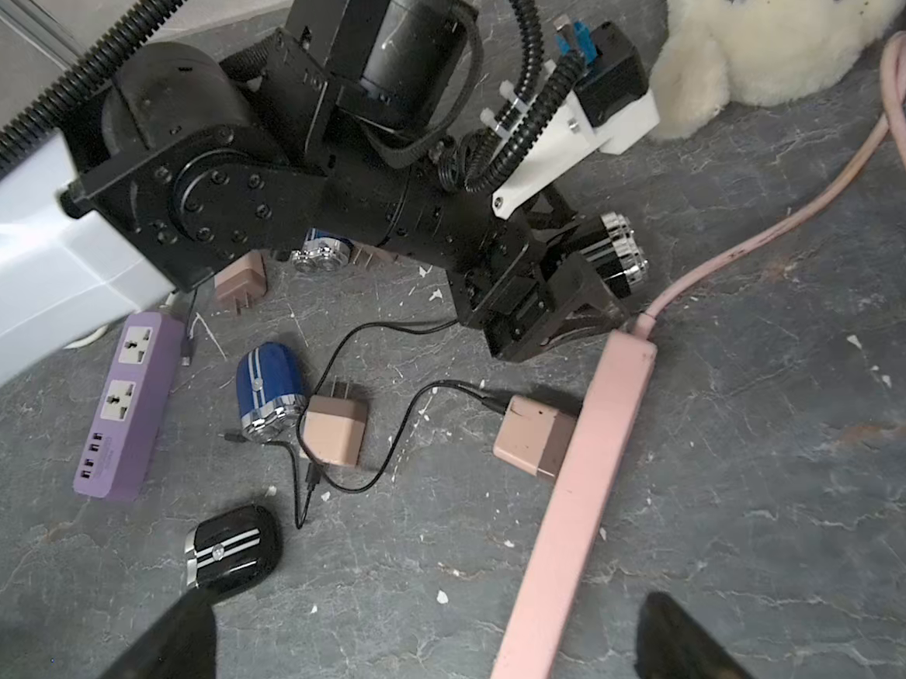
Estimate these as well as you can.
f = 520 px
Sideways, where's the plug near (534,436) compared to the fingertips?
Options: 6.1 cm to the right | 6.1 cm to the left
6.1 cm to the right

What is the projected distance from the fingertips to the pink strip near (617,387) along the approach direction?
Options: 11.8 cm | 7.2 cm | 4.4 cm | 19.3 cm
19.3 cm

From the wrist camera, does the pink strip near (617,387) show up left or right of the gripper?
Options: left | right
right

Tell me how much farther the gripper must advance to line up with the plug near (534,436).
Options: 13.0 cm | 19.8 cm
19.8 cm

